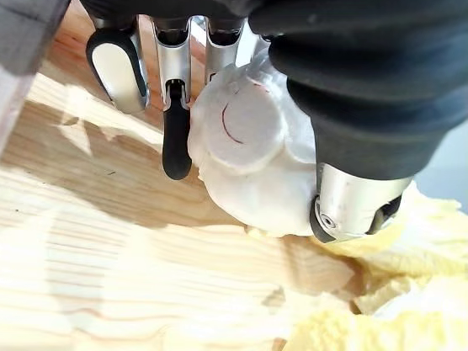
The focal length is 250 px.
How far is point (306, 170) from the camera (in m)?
0.105
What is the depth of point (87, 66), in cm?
16.5
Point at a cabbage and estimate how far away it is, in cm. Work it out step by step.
Pixel: (253, 150)
Opposite edges: (214, 77), (303, 235)
Size in the image = sqrt((303 - 214)^2 + (235 - 77)^2) = 181 px
Physical size: about 8.5 cm
Distance from the camera = focal length * physical size / size in the image = 250 * 8.5 / 181 = 11.7 cm
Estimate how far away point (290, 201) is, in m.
0.108
